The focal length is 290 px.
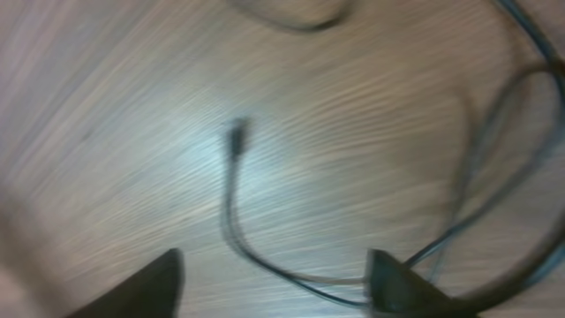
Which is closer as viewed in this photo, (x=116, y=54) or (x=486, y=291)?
(x=486, y=291)

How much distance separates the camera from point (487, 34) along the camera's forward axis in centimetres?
12.1

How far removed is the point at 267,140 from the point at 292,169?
0.023 metres

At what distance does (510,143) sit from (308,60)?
103 millimetres

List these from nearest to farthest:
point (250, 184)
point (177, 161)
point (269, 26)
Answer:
point (269, 26) → point (250, 184) → point (177, 161)

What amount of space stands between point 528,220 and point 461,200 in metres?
0.027

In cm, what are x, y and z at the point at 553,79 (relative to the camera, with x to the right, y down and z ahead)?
(11.0, -3.1, 11.4)

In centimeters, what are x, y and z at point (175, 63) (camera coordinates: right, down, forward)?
(-7.3, -6.7, 20.0)

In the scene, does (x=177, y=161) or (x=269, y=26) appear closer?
(x=269, y=26)

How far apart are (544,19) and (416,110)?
0.184ft

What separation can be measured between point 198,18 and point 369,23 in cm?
10.9

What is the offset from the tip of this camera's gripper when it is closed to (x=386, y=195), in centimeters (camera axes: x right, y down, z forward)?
(5.7, -1.5, 5.7)

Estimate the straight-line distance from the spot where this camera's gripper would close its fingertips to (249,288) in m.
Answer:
0.131

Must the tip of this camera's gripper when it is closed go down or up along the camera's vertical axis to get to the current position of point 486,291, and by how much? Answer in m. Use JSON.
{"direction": "down", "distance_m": 0.030}

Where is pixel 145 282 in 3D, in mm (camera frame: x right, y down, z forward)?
(-32, 30, 69)

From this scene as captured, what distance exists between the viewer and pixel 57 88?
0.888 feet

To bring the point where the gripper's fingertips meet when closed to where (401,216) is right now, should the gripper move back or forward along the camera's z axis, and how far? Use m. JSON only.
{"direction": "forward", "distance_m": 0.056}

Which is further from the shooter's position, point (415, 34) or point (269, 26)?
point (269, 26)

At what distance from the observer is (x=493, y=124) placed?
0.126 meters

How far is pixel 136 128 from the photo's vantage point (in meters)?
0.231

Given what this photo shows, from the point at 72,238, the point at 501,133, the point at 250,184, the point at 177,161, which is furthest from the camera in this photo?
the point at 72,238

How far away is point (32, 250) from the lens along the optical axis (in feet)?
1.191

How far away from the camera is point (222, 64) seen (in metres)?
0.183

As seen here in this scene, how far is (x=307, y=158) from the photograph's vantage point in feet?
0.553

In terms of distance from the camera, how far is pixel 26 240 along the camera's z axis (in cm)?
36.8

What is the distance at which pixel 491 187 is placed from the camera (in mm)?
130

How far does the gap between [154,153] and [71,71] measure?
0.118 metres
